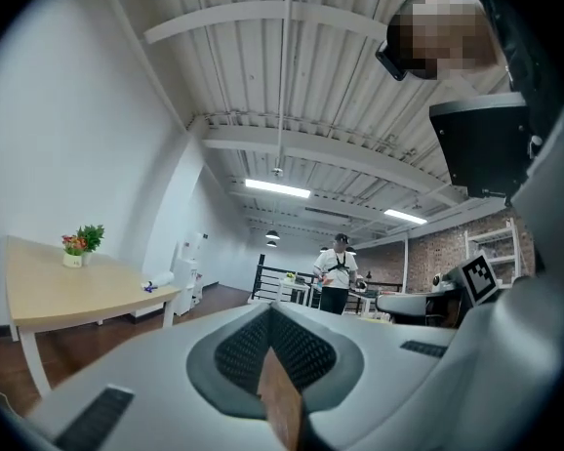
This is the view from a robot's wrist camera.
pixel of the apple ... not in the image
the spot at pixel (302, 175) to the beamed ceiling located at (291, 98) dist ... 2.02 metres
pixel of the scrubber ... can't see any scrubber
